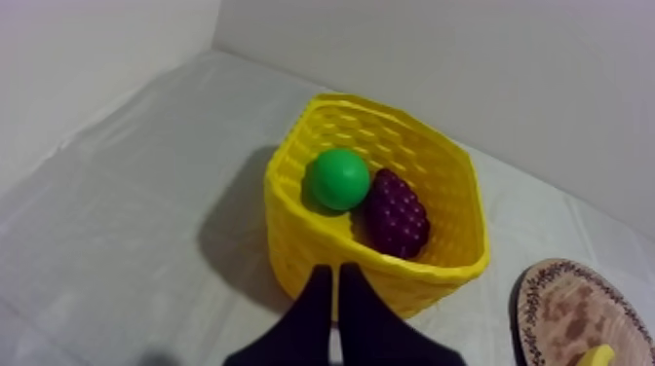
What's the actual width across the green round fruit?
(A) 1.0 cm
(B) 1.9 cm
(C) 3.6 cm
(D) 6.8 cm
(D)
